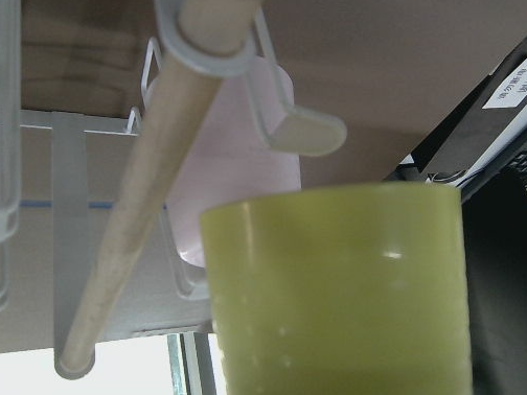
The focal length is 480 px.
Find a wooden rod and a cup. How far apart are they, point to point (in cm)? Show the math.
Wooden rod: at (224, 0), depth ≈ 8.8 cm
Cup: at (338, 283), depth ≈ 10.8 cm
Gap across the image ≈ 6.1 cm
Depth gap = 10.8 − 8.8 = 2.0 cm
Total distance = √(gap across the image² + depth gap²) = √(6.1² + 2.0²) = 6.4 cm
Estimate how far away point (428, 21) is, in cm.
35.6
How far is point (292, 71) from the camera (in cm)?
36.2
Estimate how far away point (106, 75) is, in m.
0.318
